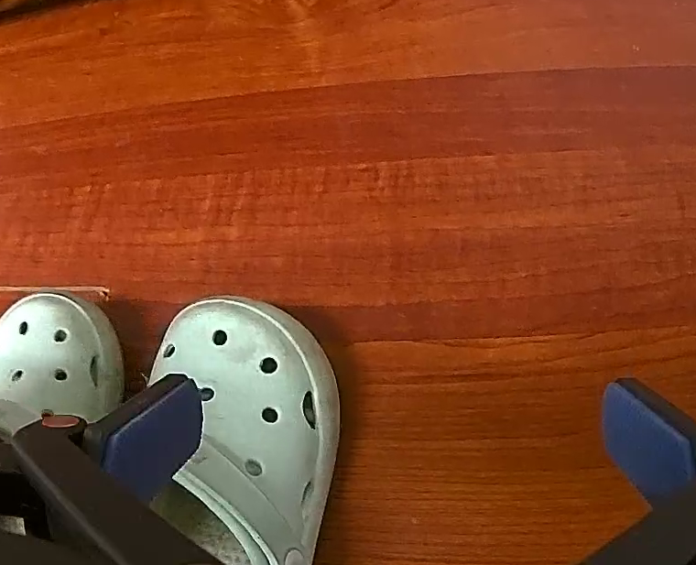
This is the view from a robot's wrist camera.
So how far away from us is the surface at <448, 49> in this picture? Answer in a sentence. From the lens, the surface at <448, 49> is about 0.387 meters away.
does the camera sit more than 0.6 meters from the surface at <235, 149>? No
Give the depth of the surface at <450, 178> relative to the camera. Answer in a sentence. The camera is separated from the surface at <450, 178> by 0.338 meters.
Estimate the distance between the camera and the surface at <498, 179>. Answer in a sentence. The estimated depth of the surface at <498, 179> from the camera is 0.332 meters.
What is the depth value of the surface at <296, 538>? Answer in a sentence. The camera is separated from the surface at <296, 538> by 0.235 meters.
